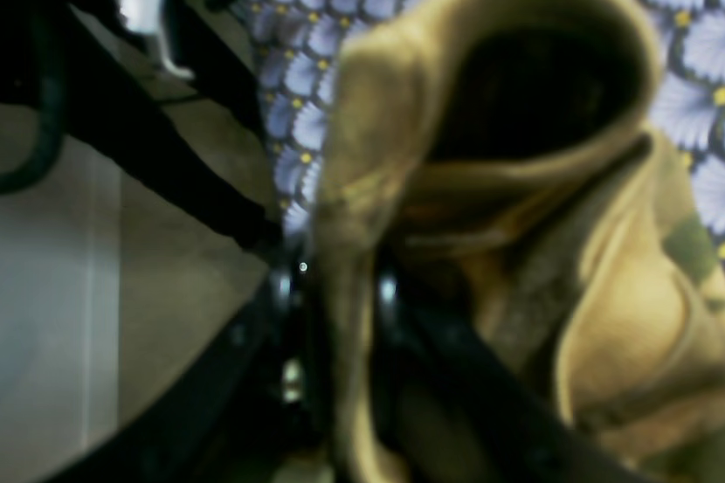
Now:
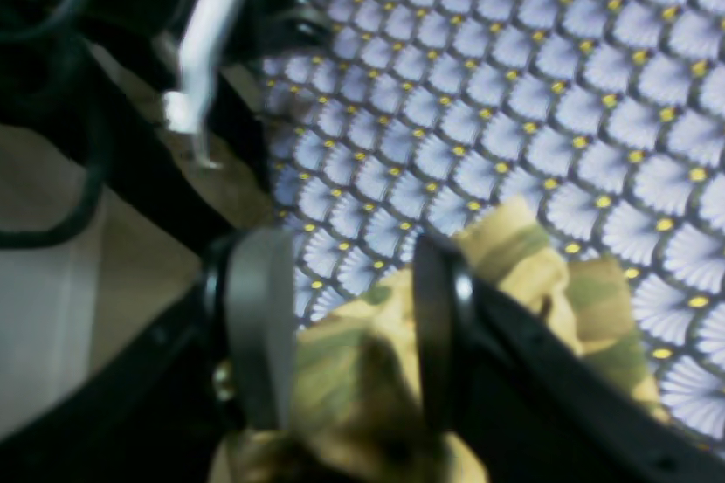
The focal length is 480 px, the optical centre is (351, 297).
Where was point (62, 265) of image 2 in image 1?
[81, 249]
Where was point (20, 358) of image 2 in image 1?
[50, 345]
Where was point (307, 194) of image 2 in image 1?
[301, 122]
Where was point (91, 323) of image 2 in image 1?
[116, 306]
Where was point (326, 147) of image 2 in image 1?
[319, 68]
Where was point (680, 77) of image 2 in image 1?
out of view
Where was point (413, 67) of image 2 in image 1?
out of view
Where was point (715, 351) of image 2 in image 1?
out of view
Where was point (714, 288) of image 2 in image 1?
out of view
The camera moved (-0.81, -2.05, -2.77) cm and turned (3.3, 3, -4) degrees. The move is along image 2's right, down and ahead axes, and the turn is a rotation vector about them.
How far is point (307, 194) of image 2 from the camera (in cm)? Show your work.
In image 1: (301, 122)
Lens distortion: small
Corrected for the turn = (301, 122) rotated by (-3.3, -3, 4) degrees = (288, 148)
Shift in y = 148 - 194 = -46 px
Pixels from centre = 148 - 297 = -149 px
Depth = (focal length × move down - pixels from centre × move ahead) / shift = (480 × (-2.05) - (-149) × (-2.77)) / (-46) = (-984 - 412.73) / (-46) = -1396.73 / (-46) = 30.4 cm
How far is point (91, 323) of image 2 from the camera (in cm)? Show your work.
In image 1: (116, 306)
Lens distortion: small
Corrected for the turn = (116, 306) rotated by (-3.3, -3, 4) degrees = (83, 317)
Shift in x = 83 - 91 = -8 px, too small to triangulate
Estimated depth ≈ 143.0 cm
